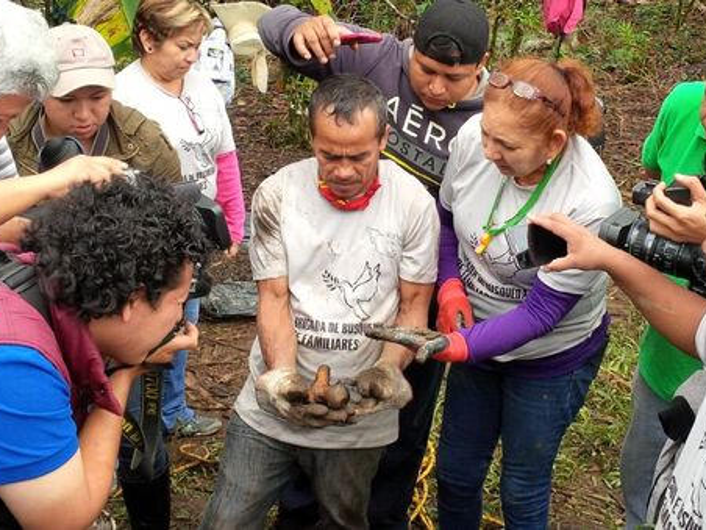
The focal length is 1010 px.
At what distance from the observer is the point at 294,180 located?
3055 mm

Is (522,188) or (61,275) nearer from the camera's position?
(61,275)

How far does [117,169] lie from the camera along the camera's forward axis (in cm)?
234

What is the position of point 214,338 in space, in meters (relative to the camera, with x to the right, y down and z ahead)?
(-0.70, 0.37, 5.17)

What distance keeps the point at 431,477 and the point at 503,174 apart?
1.74 meters

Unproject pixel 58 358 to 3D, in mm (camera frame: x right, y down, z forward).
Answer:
(-579, 185, 2012)

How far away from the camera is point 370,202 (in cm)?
303

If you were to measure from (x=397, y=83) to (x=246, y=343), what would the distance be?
216 centimetres

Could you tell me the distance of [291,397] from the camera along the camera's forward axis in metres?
2.87

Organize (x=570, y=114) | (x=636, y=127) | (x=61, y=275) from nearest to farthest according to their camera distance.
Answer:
(x=61, y=275) < (x=570, y=114) < (x=636, y=127)

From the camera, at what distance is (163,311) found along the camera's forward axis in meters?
2.16

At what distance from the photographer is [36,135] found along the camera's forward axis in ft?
10.6

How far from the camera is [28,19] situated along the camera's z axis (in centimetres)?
257

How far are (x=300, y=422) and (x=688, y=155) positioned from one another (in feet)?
4.53

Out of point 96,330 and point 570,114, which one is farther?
point 570,114

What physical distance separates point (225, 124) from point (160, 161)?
0.79 metres

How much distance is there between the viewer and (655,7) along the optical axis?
9.86 m

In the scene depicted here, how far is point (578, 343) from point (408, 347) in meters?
0.58

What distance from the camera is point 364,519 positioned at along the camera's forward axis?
3.22m

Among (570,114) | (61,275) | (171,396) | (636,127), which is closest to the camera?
(61,275)

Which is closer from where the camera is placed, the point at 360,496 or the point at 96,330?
the point at 96,330

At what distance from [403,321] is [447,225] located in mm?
378

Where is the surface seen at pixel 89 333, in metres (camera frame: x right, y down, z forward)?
(-0.54, 0.14, 2.11)
